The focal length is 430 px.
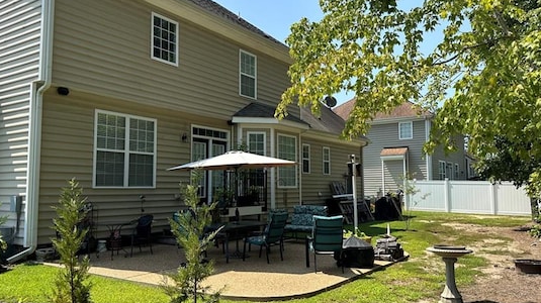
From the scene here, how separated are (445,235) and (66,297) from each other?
1176cm

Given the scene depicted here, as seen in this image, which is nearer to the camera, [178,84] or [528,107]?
[528,107]

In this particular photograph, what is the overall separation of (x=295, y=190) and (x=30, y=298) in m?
10.1

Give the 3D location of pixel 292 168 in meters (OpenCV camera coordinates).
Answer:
(0.78, 0.59, 15.01)

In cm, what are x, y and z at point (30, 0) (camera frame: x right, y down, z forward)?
(-512, -323, 903)

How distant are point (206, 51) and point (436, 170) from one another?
2102cm

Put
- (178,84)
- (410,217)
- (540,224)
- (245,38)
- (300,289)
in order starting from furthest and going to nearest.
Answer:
1. (410,217)
2. (245,38)
3. (178,84)
4. (540,224)
5. (300,289)

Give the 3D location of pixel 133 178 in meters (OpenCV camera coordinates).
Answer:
(-3.43, 0.67, 10.67)

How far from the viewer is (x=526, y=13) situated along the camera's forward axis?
6727 millimetres

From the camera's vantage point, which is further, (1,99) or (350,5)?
(1,99)

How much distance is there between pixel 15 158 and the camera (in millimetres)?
8879

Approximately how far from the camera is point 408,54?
645 centimetres

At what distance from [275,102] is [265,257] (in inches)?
304

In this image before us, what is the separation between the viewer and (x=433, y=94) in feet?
26.0

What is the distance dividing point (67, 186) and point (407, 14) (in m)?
7.46

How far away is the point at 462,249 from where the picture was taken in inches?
237

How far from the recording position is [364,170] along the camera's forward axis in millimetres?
30209

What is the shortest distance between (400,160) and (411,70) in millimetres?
23184

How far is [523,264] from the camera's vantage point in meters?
8.01

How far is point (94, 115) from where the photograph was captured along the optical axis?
983cm

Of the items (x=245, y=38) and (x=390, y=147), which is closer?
(x=245, y=38)

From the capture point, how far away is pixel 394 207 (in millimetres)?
18535

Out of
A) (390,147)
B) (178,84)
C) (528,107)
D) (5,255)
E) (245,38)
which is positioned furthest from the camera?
(390,147)
